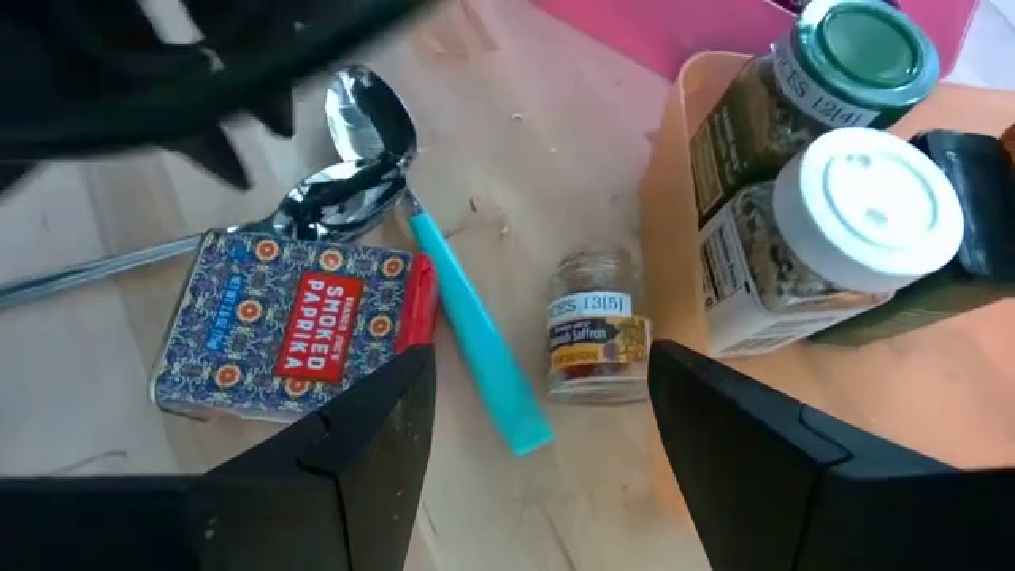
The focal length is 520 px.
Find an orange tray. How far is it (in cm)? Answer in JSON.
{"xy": [922, 387], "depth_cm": 23.4}
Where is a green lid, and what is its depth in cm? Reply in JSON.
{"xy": [865, 49], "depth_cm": 15.6}
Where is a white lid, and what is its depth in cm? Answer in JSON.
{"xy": [865, 203], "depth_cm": 13.4}
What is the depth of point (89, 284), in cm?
21.4
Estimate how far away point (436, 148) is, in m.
0.256
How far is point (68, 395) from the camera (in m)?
0.197
